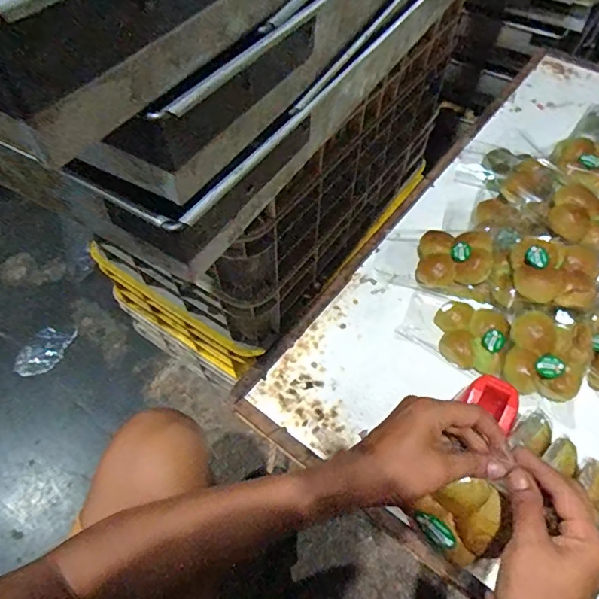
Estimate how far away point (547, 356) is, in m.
0.66
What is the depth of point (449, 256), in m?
0.76
